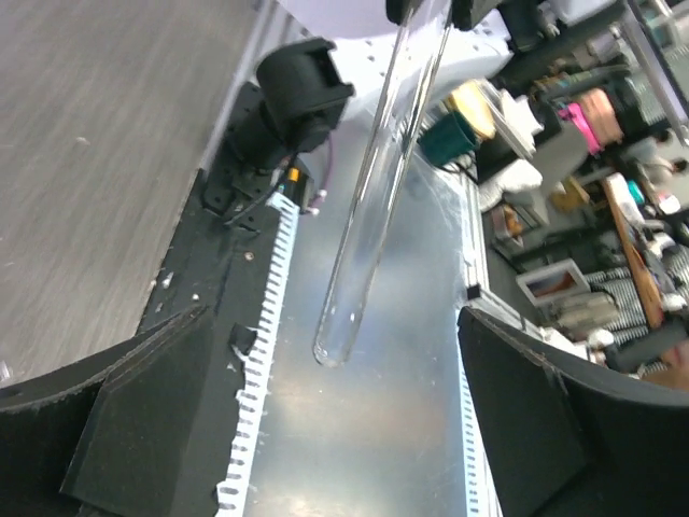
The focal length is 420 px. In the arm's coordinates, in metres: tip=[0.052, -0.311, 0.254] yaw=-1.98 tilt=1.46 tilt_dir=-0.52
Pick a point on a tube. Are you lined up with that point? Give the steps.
Tube: at (405, 92)
Where the gripper would land, going straight down: (336, 312)
Error right in the image ≈ -0.019 m (as if seen from straight overhead; perspective puts the point's pixel right of the landing spot)
Error up in the image ≈ 0.052 m
Image right, in the arm's axes = (cos(yaw), sin(yaw)) = (cos(-1.98), sin(-1.98)) = (-0.398, -0.917)
Image up, in the arm's axes = (-sin(yaw), cos(yaw)) = (0.917, -0.398)
Move = error right × image right + error up × image up = -0.019 × (-0.398, -0.917) + 0.052 × (0.917, -0.398) = (0.055, -0.003) m
New position = tip + move = (0.052, -0.311) + (0.055, -0.003) = (0.107, -0.314) m
Distance to move = √(0.055² + (-0.003)²) = 0.055 m
Lined up (within 0.02 m)? 0.055 ≥ 0.02, so no
